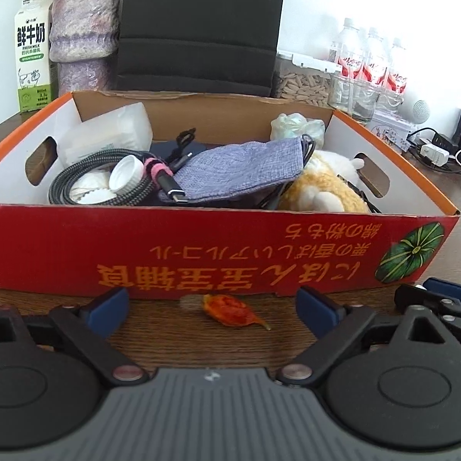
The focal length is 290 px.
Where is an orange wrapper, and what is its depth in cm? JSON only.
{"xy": [229, 309], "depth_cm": 15.2}
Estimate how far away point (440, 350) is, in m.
0.053
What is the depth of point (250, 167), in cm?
20.3
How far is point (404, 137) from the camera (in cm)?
44.1
